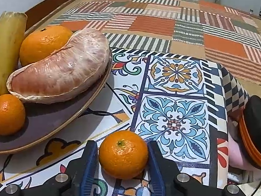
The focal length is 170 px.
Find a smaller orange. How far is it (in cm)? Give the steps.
Location: (123, 154)
Opposite edges: (98, 159), (147, 150)
Size in pixels = √((147 - 98)² + (159 - 150)²) = 50 px
Physical size ≈ 3.2 cm
Depth = focal length × physical size / size in pixels = 170 × 3.2 / 50 = 10.9 cm
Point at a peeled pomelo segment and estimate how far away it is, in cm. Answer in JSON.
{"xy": [62, 68], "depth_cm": 13.6}
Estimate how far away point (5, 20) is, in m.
0.134
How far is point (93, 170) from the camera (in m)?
0.098
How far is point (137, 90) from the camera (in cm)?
17.2
